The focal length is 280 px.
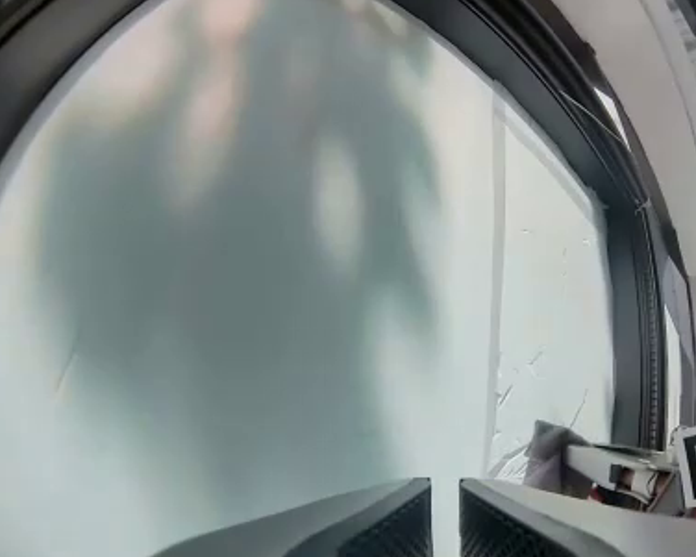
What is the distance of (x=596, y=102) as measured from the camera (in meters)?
0.321

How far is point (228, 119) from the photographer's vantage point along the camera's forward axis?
18.9 centimetres

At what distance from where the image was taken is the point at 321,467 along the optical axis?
0.150 metres

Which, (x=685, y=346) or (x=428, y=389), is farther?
(x=685, y=346)

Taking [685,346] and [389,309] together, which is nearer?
[389,309]

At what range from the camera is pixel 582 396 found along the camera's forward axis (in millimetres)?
282

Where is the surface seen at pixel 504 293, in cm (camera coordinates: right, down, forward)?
(15.7, 1.0, 25.5)

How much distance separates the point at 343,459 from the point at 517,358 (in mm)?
202

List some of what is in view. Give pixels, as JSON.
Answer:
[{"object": "glass", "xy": [211, 278]}]

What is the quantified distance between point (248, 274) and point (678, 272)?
110.59 inches

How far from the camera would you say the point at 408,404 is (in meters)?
0.183

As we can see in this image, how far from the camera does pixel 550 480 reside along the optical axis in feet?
0.647

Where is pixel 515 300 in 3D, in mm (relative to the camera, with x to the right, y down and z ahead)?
(175, 18, 261)

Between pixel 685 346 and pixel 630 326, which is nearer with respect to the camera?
pixel 630 326

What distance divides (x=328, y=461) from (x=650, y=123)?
1.848 meters

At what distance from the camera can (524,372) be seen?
24.1 centimetres

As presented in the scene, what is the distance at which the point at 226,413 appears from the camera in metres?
0.143

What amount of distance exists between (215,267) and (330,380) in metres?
0.093
